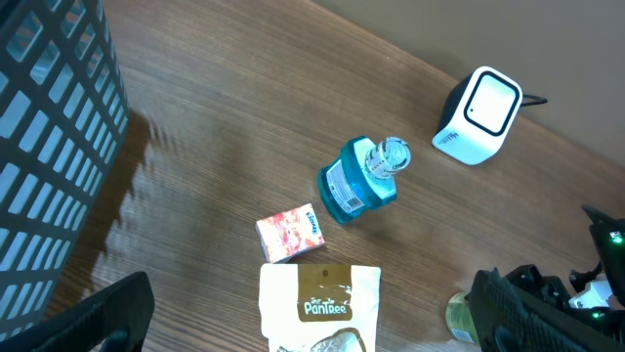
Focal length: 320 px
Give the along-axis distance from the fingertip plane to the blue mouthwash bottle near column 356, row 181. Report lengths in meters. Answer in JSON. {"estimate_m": 0.215}
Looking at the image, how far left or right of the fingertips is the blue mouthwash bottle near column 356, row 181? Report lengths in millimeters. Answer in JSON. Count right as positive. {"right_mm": 44}
